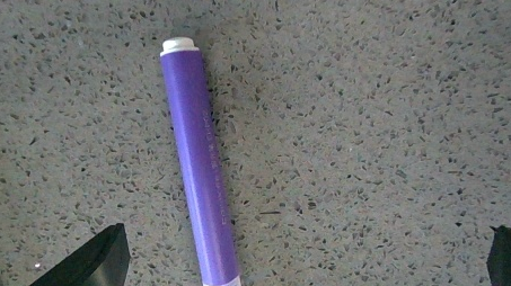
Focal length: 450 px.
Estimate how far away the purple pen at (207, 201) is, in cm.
17.3
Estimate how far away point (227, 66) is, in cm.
17.9
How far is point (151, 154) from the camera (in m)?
0.182
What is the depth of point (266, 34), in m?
0.177
